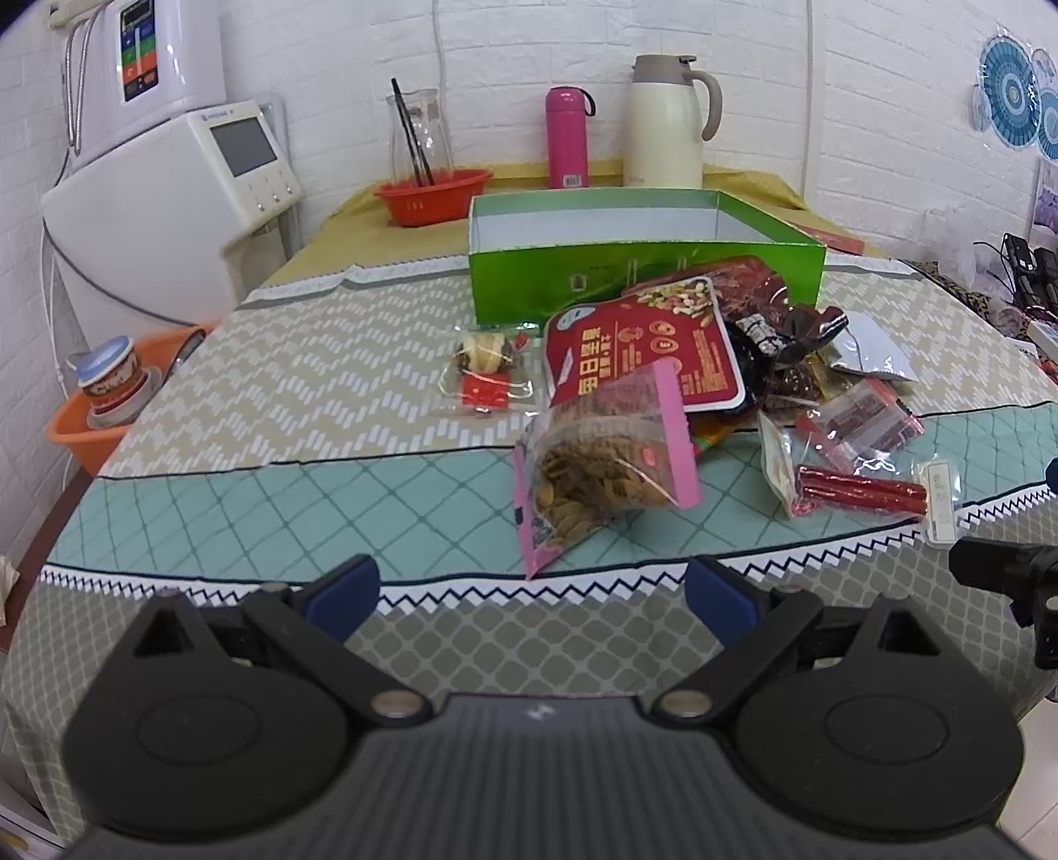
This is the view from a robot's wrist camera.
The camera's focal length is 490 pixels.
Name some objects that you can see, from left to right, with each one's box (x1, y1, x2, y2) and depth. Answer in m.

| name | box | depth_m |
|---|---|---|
| red plastic basket | [375, 169, 493, 228] | 0.625 |
| glass pitcher | [386, 89, 453, 186] | 0.616 |
| small clear snack packet | [438, 323, 547, 415] | 0.291 |
| green cardboard box | [469, 188, 825, 325] | 0.312 |
| red snack bag | [544, 278, 746, 412] | 0.270 |
| pink thermos bottle | [546, 87, 596, 189] | 0.632 |
| cream thermos jug | [624, 54, 722, 189] | 0.629 |

